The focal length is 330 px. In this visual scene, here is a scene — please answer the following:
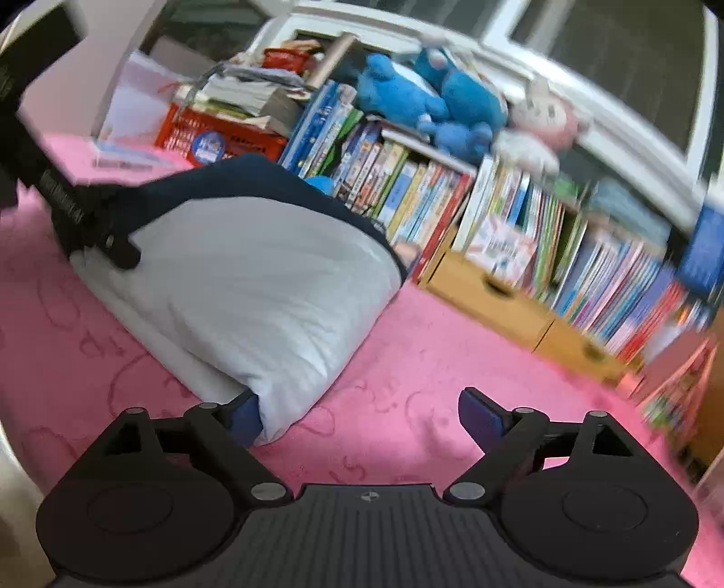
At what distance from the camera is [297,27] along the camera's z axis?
71.6cm

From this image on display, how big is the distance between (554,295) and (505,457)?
24.31 inches

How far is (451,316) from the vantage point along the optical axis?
1.650 ft

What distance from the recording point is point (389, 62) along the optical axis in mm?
515

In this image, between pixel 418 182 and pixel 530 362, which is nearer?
pixel 530 362

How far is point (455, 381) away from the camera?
29.0 cm

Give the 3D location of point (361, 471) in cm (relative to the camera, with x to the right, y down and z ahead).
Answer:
(-0.4, 7.2, 14.2)

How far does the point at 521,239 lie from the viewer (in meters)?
0.550

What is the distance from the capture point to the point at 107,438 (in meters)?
0.063

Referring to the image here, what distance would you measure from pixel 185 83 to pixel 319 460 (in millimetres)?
867

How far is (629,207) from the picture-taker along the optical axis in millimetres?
528

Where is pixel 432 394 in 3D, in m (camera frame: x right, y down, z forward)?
(0.046, 0.060, 0.245)

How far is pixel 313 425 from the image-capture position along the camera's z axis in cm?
15.5

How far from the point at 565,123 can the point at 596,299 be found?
365mm

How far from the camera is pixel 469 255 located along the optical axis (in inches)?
22.47

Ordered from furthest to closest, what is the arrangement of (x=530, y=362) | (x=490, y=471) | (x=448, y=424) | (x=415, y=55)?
(x=415, y=55), (x=530, y=362), (x=448, y=424), (x=490, y=471)

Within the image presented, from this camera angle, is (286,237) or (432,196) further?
(432,196)

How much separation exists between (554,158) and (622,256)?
23.7cm

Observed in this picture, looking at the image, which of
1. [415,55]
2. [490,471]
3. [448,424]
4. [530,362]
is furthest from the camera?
[415,55]

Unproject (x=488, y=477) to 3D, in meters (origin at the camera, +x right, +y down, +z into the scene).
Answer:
(0.024, 0.034, 0.060)

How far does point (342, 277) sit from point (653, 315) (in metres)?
0.660

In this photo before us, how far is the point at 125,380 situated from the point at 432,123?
0.653 m

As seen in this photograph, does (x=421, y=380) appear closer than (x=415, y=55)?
Yes
